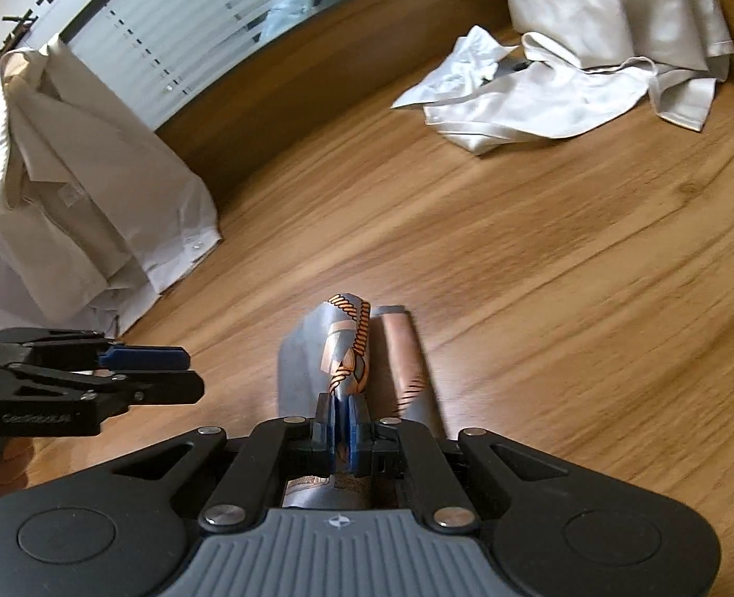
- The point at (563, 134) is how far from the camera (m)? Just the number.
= 0.261
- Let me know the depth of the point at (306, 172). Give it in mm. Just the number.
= 421
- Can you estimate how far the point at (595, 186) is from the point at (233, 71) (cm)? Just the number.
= 43.4
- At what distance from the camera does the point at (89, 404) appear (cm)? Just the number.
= 12.9
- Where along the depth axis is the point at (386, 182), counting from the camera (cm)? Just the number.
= 33.5
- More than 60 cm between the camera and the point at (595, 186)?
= no
